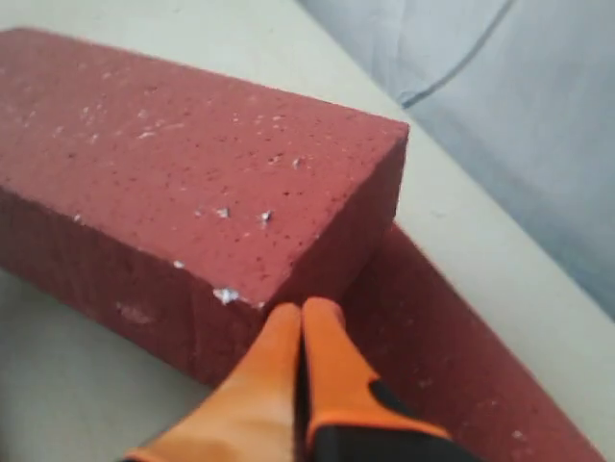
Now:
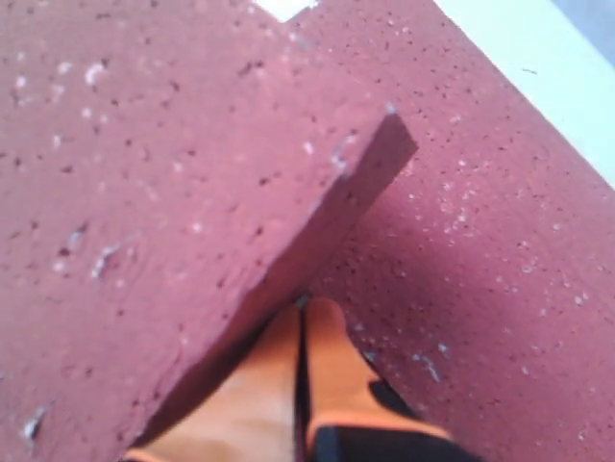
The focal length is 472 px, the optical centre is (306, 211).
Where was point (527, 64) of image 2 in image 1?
[433, 211]
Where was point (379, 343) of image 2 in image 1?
hidden
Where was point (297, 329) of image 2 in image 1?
on the gripper
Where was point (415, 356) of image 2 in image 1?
hidden
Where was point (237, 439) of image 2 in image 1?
on the gripper
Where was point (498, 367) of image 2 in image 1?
hidden
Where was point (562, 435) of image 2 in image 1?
out of view
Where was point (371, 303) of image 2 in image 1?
hidden
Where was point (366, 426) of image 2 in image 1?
on the gripper
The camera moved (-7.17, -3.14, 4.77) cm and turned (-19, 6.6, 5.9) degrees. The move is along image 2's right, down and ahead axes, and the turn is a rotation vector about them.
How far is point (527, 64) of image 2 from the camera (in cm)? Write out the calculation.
Match in image 1: (433, 211)
Lens distortion: small
Corrected for the turn = (433, 211) rotated by (19, -6.6, -5.9) degrees = (373, 39)
Shift in x = 373 - 527 = -154 px
Pixels from centre = 373 - 306 = 67 px
Depth = (focal length * move right - pixels from centre * move ahead) / shift = (472 * (-7.17) - 67 * 4.77) / (-154) = (-3384.24 - 319.59) / (-154) = -3703.83 / (-154) = 24.1 cm
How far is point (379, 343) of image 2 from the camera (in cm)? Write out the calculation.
Match in image 1: hidden, so can't triangulate
Depth: about 17.2 cm
